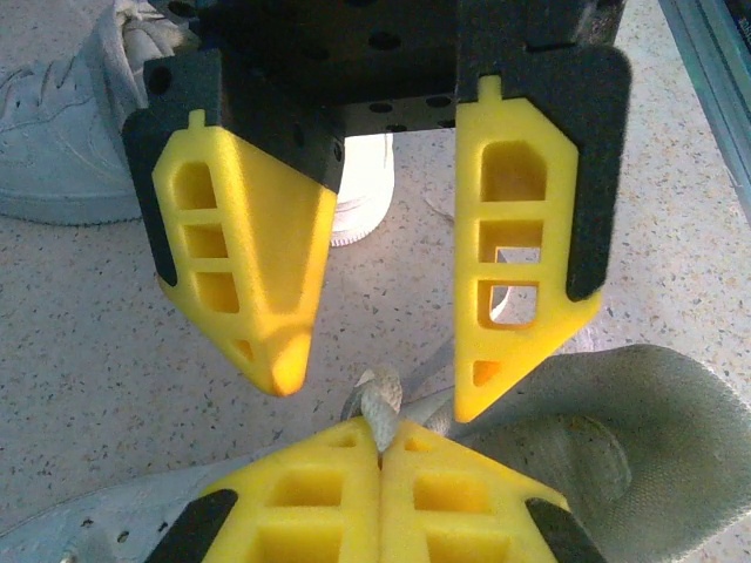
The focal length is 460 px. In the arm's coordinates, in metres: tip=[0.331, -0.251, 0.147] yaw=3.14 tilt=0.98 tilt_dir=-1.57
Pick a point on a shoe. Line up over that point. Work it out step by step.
Shoe: at (63, 108)
Spot straight below the gripper: (386, 495)
Gap right in the picture ≈ -0.155 m
Gap up in the picture ≈ 0.164 m
Picture right, in the arm's axes = (cos(yaw), sin(yaw)) = (cos(3.14), sin(3.14)) = (-1.000, 0.002)
Picture up, in the arm's axes = (-sin(yaw), cos(yaw)) = (-0.002, -1.000)
Move = gap right × picture right + gap up × picture up = -0.155 × (-1.000, 0.002) + 0.164 × (-0.002, -1.000) = (0.155, -0.164) m
Goal = tip + move = (0.331, -0.251) + (0.155, -0.164) = (0.486, -0.415) m
Length of the move = √(0.155² + (-0.164)²) = 0.226 m
Already lined up (within 0.02 m)? 0.226 ≥ 0.02, so no
